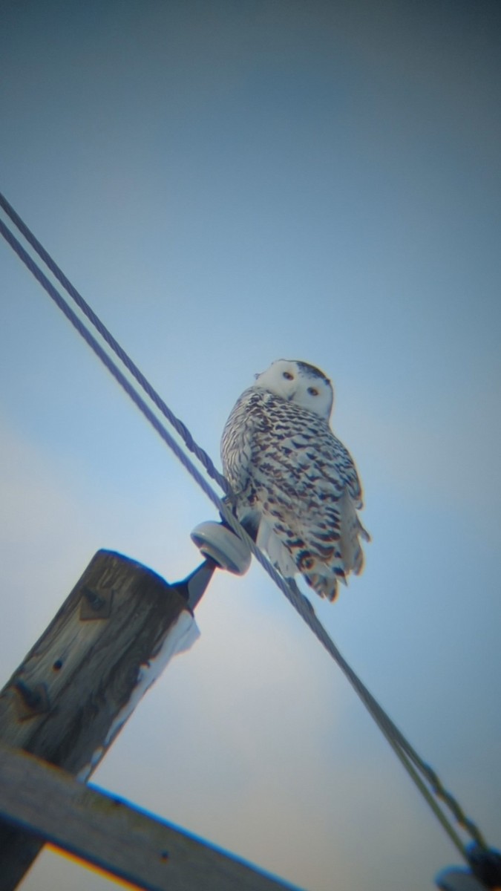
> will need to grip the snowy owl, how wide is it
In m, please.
0.30
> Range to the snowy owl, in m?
1.77
